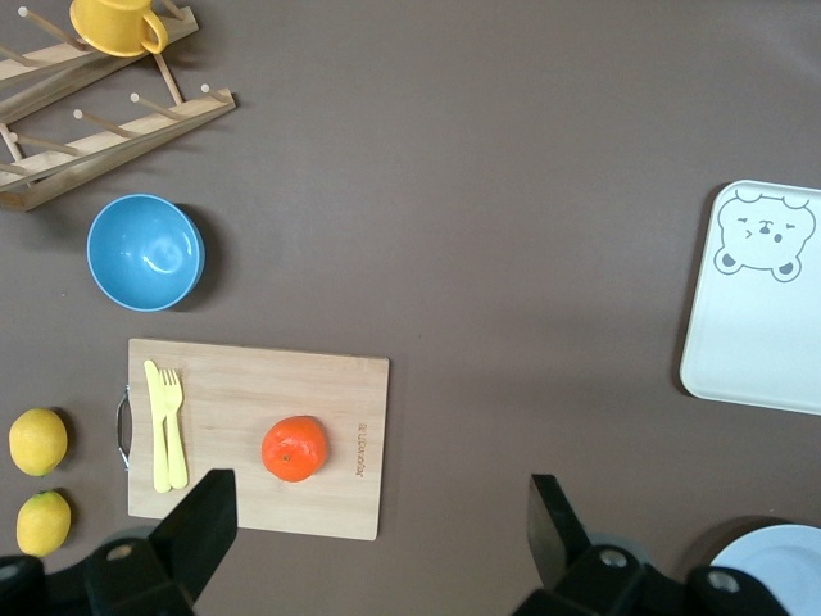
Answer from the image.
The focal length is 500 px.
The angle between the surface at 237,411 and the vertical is 89°.
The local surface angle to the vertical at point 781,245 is 90°.
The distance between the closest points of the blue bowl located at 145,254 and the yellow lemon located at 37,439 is 0.175 m.
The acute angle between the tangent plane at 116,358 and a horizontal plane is 0°.
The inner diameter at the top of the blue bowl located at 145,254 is 0.121 m.
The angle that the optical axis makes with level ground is 84°.
